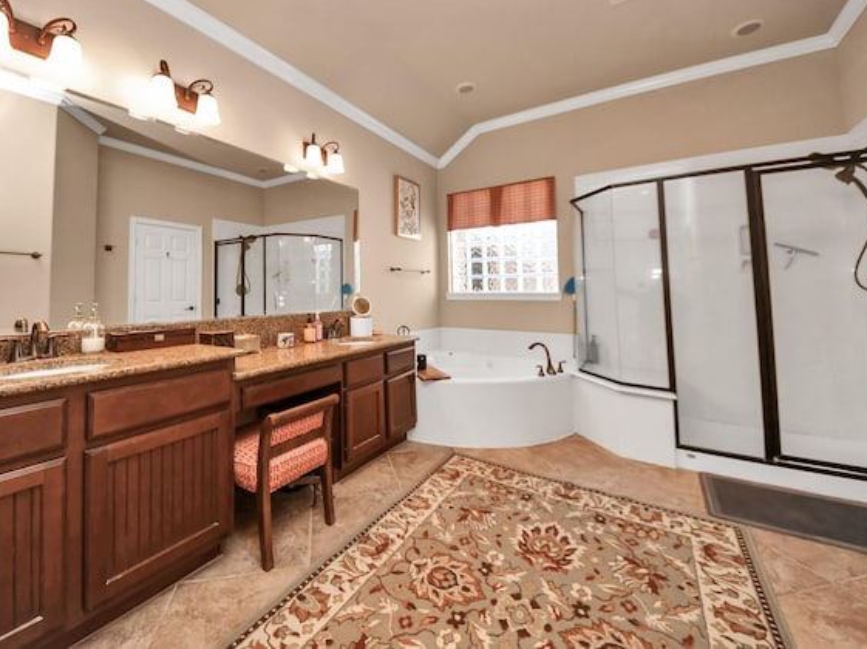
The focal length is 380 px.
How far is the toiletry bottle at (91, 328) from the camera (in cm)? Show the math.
Edges: (93, 303), (93, 353)
Actual size ~ 22.2 cm
Size in pixels = 353 - 303 = 50 px
Distance from the camera = focal length * actual size / size in pixels = 380 * 22.2 / 50 = 168.7 cm
